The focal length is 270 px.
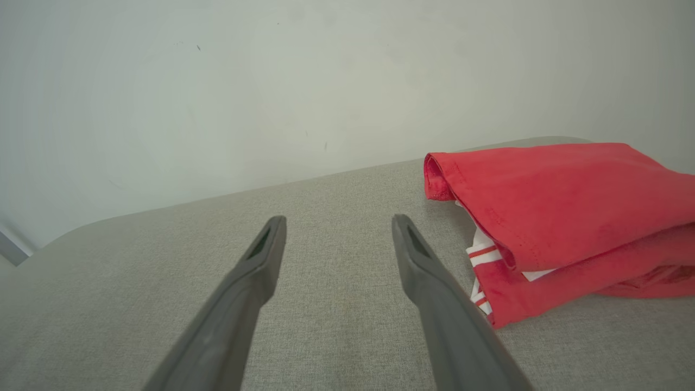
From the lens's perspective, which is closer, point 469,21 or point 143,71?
point 469,21

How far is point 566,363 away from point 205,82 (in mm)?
636

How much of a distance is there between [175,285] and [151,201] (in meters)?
0.517

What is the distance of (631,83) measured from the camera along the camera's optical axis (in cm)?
46.6

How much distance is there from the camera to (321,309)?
0.223 metres

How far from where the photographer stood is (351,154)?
1.920ft

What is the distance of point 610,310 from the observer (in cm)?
17.6

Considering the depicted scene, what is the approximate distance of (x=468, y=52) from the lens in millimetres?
467

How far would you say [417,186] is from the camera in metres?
0.348

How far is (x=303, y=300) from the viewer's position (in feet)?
0.767

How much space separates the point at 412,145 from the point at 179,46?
1.598ft

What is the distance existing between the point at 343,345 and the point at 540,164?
9.05 inches

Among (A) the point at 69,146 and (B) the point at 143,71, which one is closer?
(B) the point at 143,71

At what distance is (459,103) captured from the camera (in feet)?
1.691

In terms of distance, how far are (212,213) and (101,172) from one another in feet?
1.546

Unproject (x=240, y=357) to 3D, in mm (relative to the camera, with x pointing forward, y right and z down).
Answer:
(66, -27, 41)

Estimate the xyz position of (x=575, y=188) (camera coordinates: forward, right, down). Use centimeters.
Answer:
(20.0, 17.5, -0.5)

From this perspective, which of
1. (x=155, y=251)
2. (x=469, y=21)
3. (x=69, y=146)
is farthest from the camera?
(x=69, y=146)

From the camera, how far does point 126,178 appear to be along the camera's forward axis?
0.650 m

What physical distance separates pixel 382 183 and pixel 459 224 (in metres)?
0.132

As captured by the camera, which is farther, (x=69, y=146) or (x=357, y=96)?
(x=69, y=146)

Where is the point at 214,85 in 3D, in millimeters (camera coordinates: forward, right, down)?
(520, -260, -214)

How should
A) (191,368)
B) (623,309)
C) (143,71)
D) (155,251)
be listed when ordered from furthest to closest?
(143,71) → (155,251) → (623,309) → (191,368)
